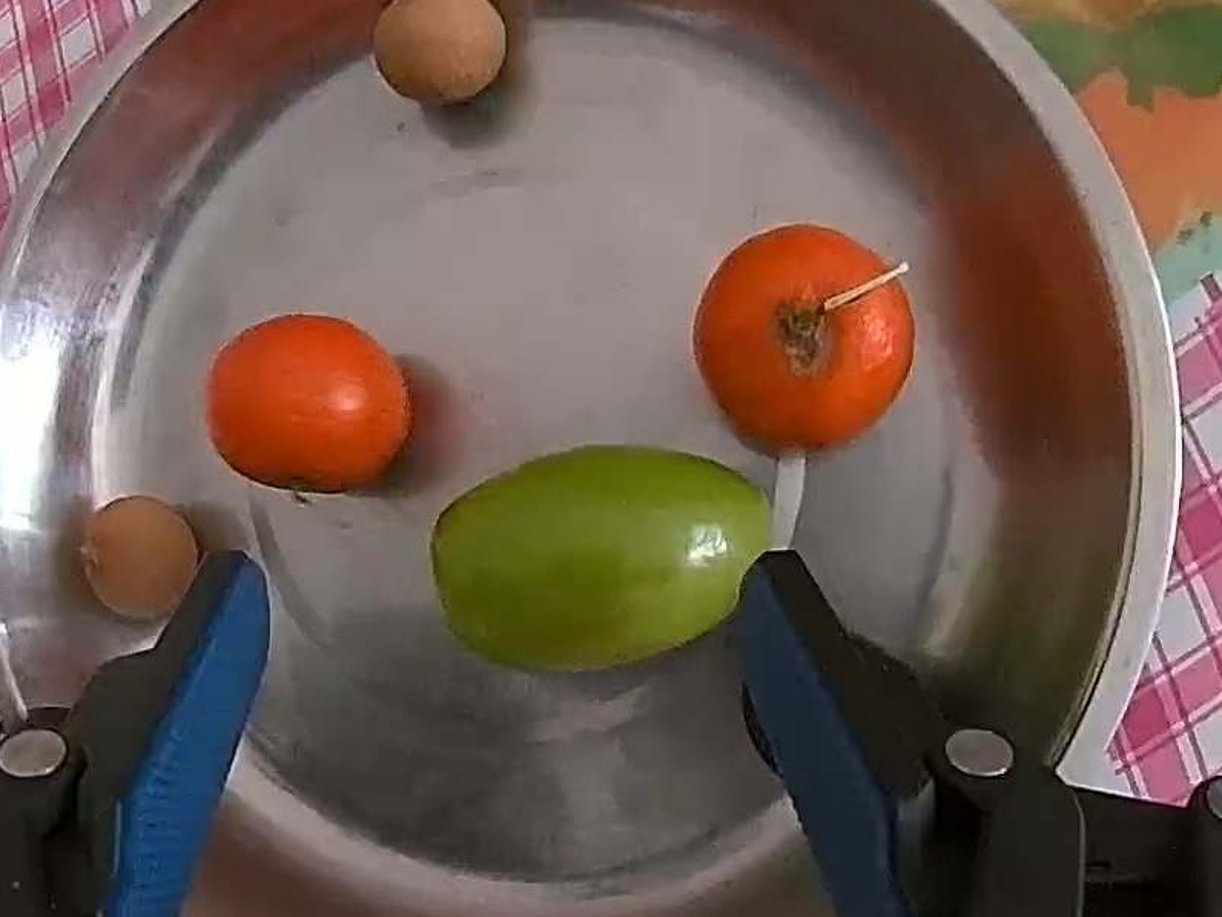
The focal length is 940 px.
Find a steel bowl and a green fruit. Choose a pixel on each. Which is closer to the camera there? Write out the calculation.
Steel bowl: at (479, 870), depth ≈ 16.5 cm
Green fruit: at (607, 550), depth ≈ 13.0 cm
Depths: 13.0 < 16.5
Closer to the camera: green fruit
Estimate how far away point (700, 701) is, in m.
0.161
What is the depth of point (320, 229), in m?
0.205
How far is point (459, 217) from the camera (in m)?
0.196
